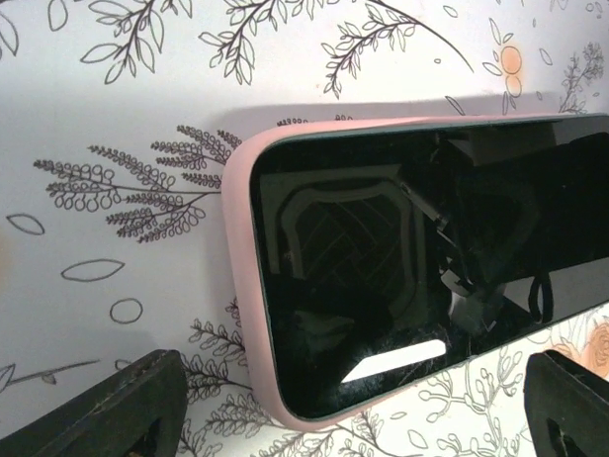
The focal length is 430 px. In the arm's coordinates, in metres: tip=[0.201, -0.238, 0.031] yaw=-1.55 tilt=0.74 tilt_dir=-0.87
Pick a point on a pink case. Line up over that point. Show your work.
Pink case: pixel (240, 164)
Where the gripper would land: (326, 358)
Gap right in the image ≈ -0.021 m
Gap up in the image ≈ 0.047 m
Image right, in the arm's axes = (cos(yaw), sin(yaw)) = (cos(-1.55), sin(-1.55)) = (0.021, -1.000)
Image up, in the arm's axes = (-sin(yaw), cos(yaw)) = (1.000, 0.021)
Move = gap right · image right + gap up · image up = -0.021 · (0.021, -1.000) + 0.047 · (1.000, 0.021) = (0.047, 0.022) m
New position = tip + move = (0.201, -0.238) + (0.047, 0.022) = (0.248, -0.216) m
Distance to move = √(0.047² + 0.022²) = 0.052 m
Lined up before the move (within 0.02 m)? 0.052 ≥ 0.02, so no
